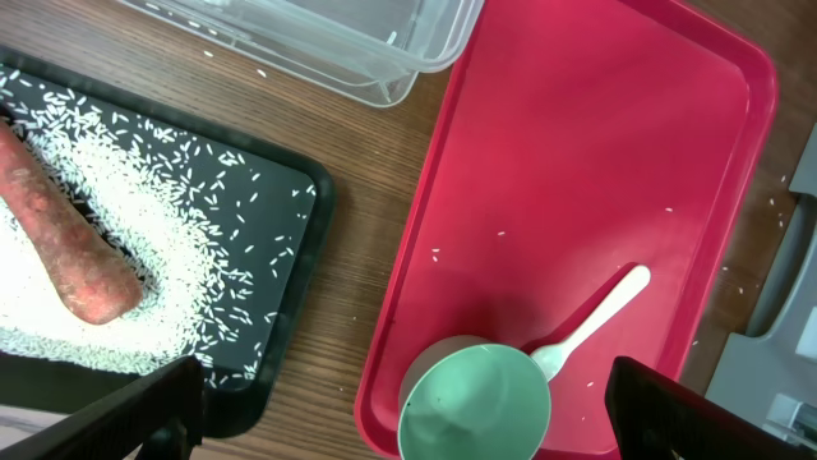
* **sideways alignment to the carrot:** 175 mm to the left.
* **the black tray @ 44,385 forward distance from tips along the tool axis:** 111 mm.
* **gripper translation to the red tray @ 608,114:** 164 mm to the right, 9 mm up, 278 mm forward.
* **left/right shift for the black tray @ 44,385:** 221 mm to the left.
* **Wrist camera up/down from the tool axis toward the black tray @ 44,385:** Down.
